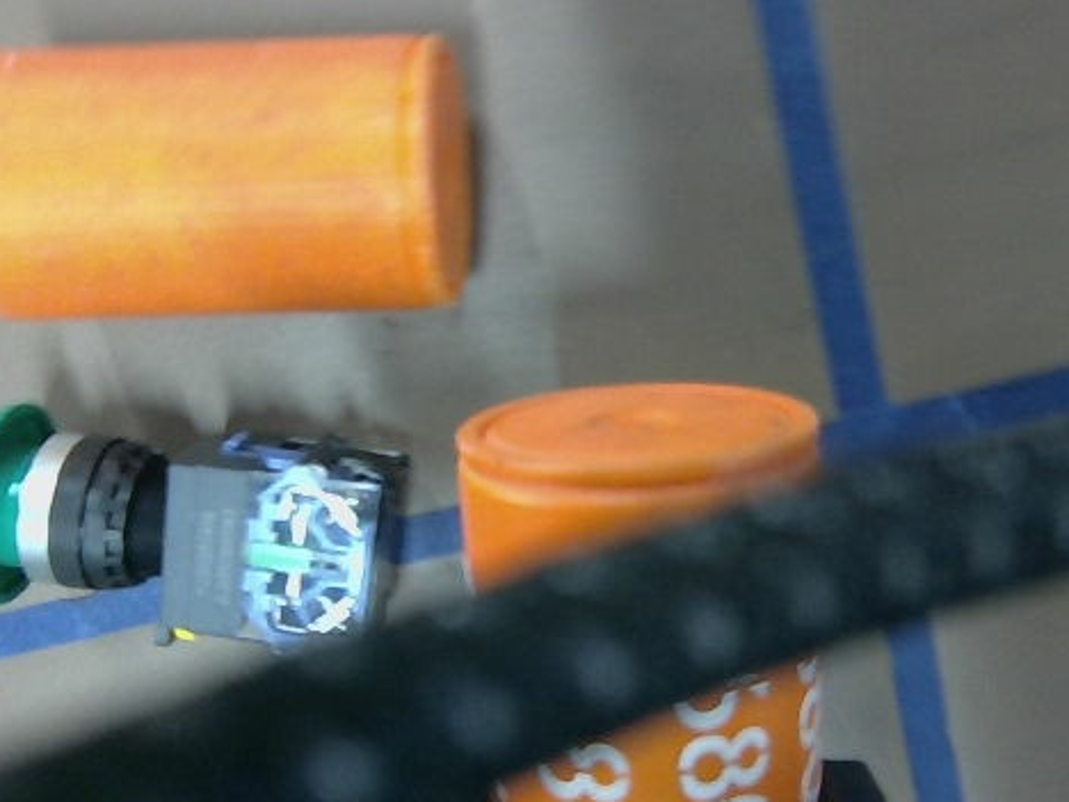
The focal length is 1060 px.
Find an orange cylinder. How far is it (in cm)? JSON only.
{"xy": [236, 174], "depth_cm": 16.2}
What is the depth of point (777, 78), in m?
0.197
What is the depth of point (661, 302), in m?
0.207
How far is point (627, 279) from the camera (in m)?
0.206
